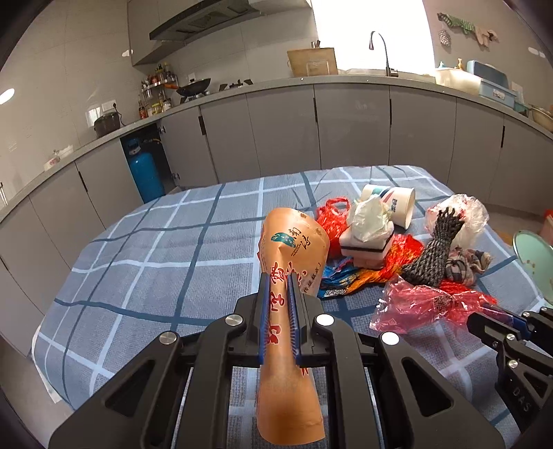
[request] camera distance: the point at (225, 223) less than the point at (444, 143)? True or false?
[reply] True.
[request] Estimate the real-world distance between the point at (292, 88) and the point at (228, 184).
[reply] 34.2 in.
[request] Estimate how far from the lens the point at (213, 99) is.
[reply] 47.7 in.
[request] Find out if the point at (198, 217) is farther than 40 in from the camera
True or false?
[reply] False.
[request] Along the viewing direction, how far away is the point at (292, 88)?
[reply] 40.9 in.
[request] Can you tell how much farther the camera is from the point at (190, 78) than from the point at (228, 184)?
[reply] 43.9 in.
